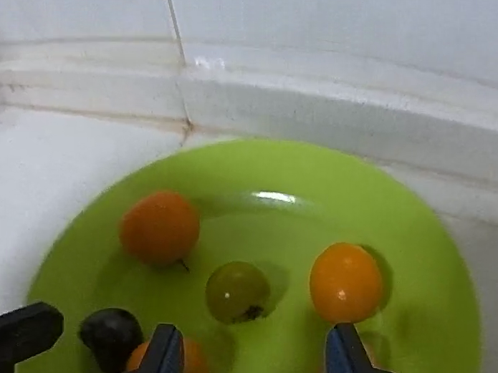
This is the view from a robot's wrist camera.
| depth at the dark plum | 18 cm |
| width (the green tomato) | 3 cm |
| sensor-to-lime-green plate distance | 21 cm |
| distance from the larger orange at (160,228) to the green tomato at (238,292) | 5 cm |
